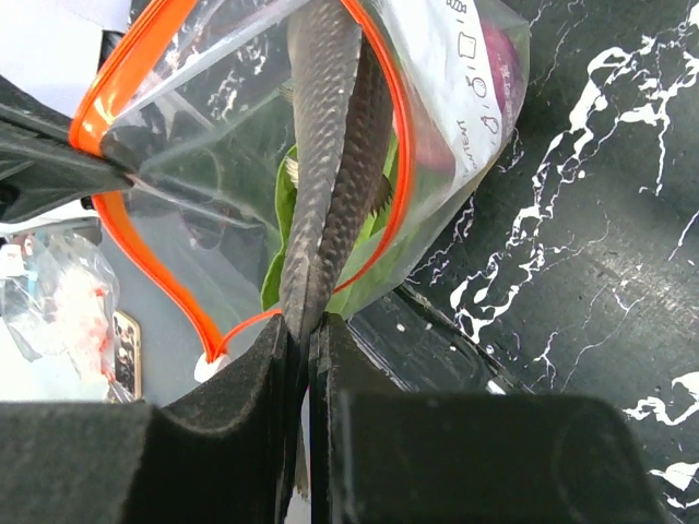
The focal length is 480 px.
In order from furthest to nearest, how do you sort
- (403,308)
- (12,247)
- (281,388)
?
(12,247) > (403,308) > (281,388)

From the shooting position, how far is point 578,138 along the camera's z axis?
0.306 meters

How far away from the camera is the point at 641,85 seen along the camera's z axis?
0.919ft

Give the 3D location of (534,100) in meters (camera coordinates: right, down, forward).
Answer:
(0.122, -0.107, 0.319)

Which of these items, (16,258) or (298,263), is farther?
(16,258)

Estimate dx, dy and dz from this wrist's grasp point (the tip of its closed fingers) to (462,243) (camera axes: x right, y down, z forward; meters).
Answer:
(0.101, -0.032, 0.219)

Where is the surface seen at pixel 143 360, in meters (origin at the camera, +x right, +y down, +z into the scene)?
(-0.340, 0.163, 0.763)

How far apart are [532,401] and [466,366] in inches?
14.40

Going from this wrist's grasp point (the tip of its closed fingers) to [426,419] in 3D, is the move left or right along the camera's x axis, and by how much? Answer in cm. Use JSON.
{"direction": "right", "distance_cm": 2.0}

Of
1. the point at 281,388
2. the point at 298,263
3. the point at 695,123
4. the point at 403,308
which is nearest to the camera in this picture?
the point at 281,388

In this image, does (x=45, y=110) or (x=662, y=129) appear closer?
(x=45, y=110)

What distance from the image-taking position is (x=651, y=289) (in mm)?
294

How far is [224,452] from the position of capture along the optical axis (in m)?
0.048

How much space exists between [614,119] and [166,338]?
0.631 metres

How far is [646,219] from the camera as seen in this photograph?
0.950 ft

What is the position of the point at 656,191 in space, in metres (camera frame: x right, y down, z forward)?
(0.180, -0.041, 0.284)

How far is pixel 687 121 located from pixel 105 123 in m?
0.296

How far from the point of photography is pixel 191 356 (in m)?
0.662

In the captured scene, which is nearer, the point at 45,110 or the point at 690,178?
the point at 45,110

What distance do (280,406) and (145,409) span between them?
7.0 centimetres

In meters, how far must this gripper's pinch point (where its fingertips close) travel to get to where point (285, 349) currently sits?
0.033

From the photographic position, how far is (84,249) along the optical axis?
77.4 centimetres

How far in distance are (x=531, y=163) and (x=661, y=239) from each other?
9.1cm

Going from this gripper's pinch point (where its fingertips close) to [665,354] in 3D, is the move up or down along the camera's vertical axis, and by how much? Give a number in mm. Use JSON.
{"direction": "down", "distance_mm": 38}

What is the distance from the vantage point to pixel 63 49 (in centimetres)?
63.5

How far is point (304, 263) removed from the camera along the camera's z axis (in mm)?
129

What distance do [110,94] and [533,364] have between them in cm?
31.4
